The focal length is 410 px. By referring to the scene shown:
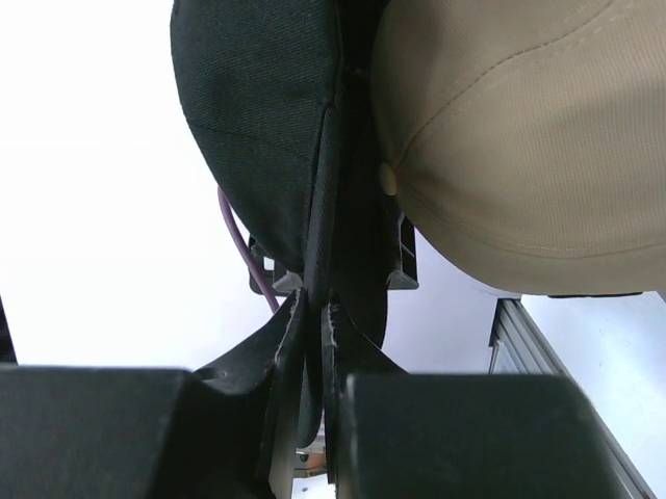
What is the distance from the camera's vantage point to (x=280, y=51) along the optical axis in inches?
5.10

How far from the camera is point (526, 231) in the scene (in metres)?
0.151

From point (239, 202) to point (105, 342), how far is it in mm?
776

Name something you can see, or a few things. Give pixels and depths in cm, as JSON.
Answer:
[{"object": "black fabric", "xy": [260, 105], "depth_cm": 14.0}, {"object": "tan cap", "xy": [520, 134], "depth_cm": 13.4}]

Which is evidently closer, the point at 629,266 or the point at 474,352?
the point at 629,266

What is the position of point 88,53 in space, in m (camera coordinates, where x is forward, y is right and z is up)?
(0.594, -0.360, 0.298)

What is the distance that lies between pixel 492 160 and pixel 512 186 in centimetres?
1.2

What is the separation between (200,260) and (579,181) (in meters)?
0.661

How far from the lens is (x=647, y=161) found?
0.121m

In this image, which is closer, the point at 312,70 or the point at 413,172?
the point at 312,70

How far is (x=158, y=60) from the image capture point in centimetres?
59.3

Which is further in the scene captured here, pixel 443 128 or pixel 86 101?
pixel 86 101

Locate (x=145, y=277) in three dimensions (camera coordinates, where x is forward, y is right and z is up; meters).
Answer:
(0.733, -0.340, -0.038)

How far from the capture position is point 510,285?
185mm

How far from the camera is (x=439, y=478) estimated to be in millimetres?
29

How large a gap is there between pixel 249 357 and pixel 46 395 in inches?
2.15

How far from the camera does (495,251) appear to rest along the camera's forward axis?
0.542 feet

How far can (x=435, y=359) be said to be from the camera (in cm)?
75.3
